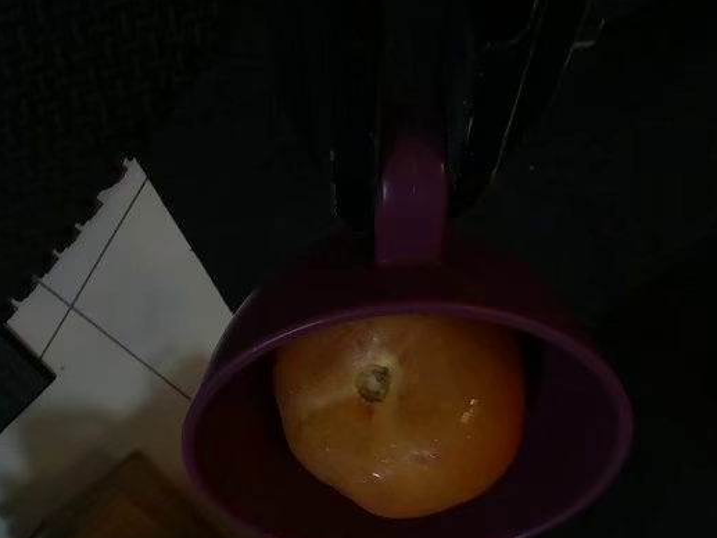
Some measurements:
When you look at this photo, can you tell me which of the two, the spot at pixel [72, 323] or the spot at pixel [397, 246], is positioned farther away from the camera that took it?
The spot at pixel [72, 323]

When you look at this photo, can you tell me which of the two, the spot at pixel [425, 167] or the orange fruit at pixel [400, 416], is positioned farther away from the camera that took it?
The orange fruit at pixel [400, 416]

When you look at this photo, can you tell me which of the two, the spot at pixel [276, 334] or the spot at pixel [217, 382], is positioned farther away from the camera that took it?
The spot at pixel [217, 382]

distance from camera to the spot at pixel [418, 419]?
12.9 cm

